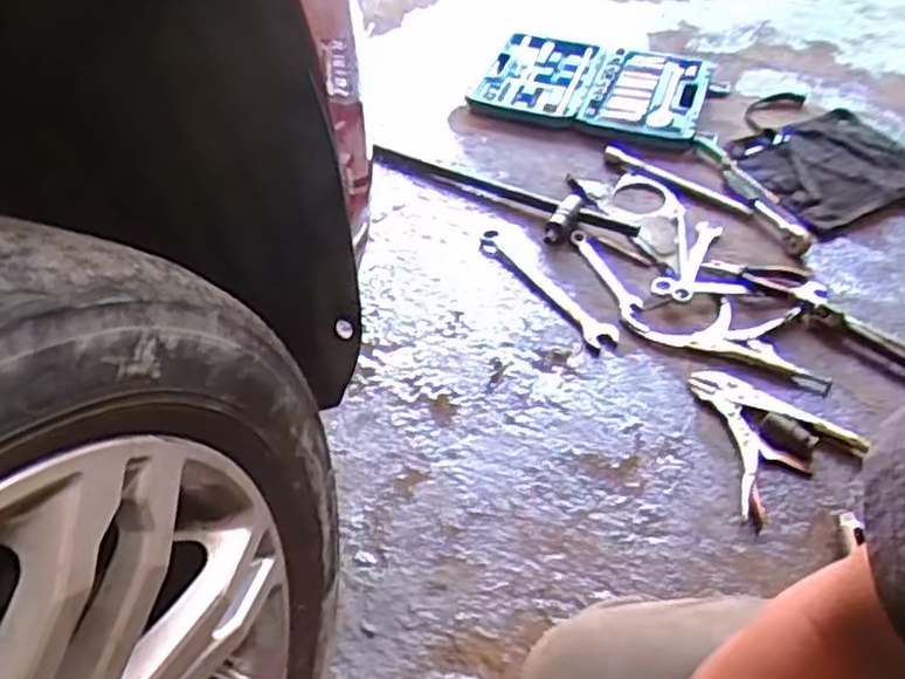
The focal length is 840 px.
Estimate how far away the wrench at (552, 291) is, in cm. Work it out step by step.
Edges: (479, 237), (615, 346)
Real span parallel to the image plane ~ 23.6 cm
Span in pixels = sqrt((615 - 479)**2 + (346 - 237)**2) = 174 px
Distance = focal length * real span / span in pixels = 840 * 23.6 / 174 = 113.9 cm
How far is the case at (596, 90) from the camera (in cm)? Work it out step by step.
Edges: (492, 61), (726, 95)
Real span parallel to the image plane ~ 40.3 cm
Span in pixels = sqrt((726 - 492)**2 + (95 - 61)**2) = 236 px
Distance = focal length * real span / span in pixels = 840 * 40.3 / 236 = 143.4 cm
